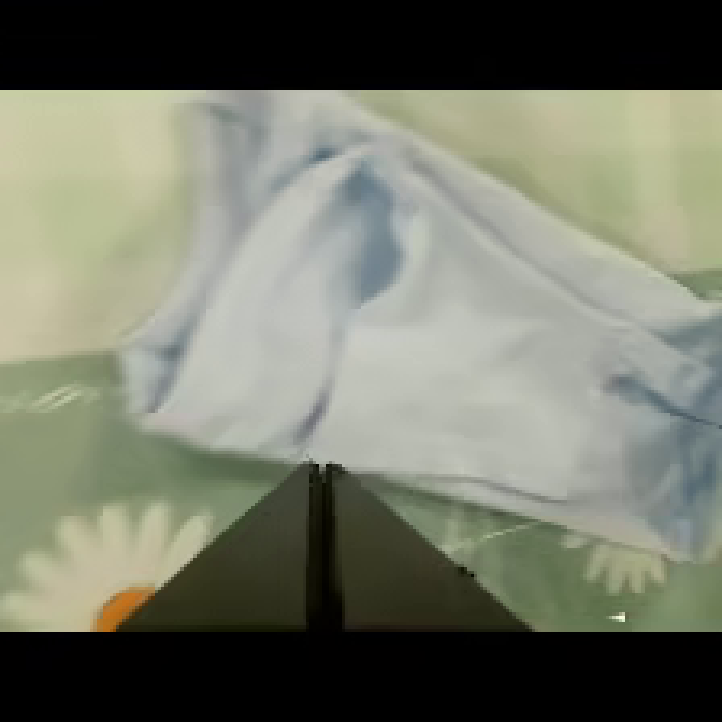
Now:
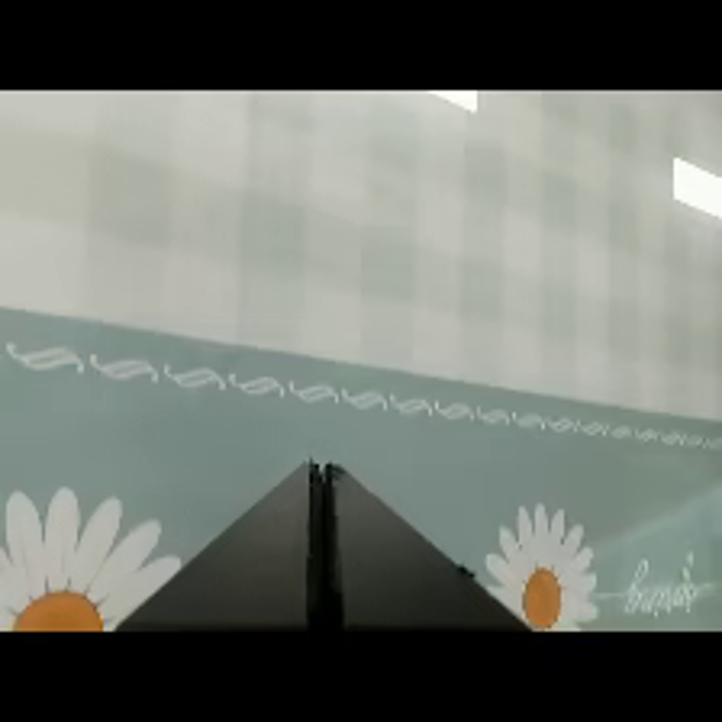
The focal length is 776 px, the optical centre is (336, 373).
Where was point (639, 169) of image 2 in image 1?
out of view
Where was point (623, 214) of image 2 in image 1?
out of view
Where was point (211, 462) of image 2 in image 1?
[248, 443]
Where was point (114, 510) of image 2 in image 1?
[162, 509]
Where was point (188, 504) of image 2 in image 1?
[233, 487]
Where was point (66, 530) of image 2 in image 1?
[121, 536]
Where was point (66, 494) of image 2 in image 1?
[113, 505]
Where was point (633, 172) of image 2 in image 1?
out of view
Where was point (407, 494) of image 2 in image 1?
[464, 425]
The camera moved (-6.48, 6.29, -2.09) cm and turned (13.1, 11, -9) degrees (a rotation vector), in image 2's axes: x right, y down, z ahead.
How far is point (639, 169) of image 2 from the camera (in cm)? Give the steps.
In image 1: out of view, so can't triangulate
Estimated depth ≈ 60.6 cm
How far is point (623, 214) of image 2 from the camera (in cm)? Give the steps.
In image 1: out of view, so can't triangulate
Estimated depth ≈ 58.8 cm
